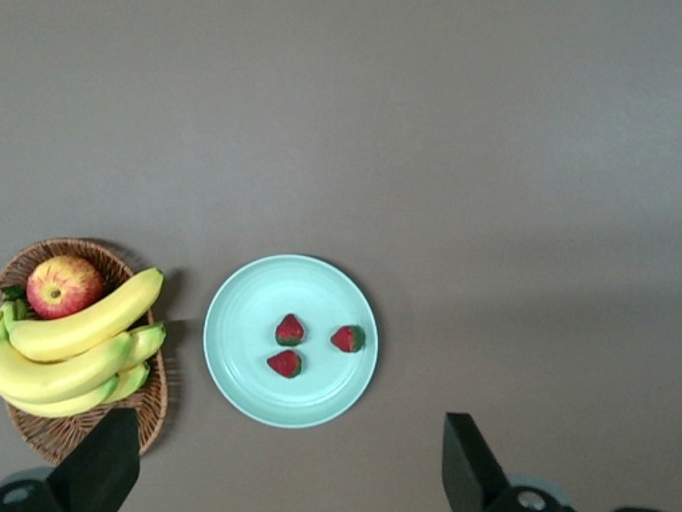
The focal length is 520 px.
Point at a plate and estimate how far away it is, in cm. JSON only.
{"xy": [247, 319], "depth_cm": 60.7}
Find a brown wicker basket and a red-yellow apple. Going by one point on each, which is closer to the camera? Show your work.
Brown wicker basket: at (149, 412), depth ≈ 61.2 cm
Red-yellow apple: at (63, 287), depth ≈ 55.4 cm
Depths: 55.4 < 61.2
Closer to the camera: red-yellow apple
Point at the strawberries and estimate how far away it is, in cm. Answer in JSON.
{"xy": [284, 362], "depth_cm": 57.8}
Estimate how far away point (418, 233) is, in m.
0.586
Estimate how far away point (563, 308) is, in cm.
57.7
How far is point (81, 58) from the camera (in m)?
0.606
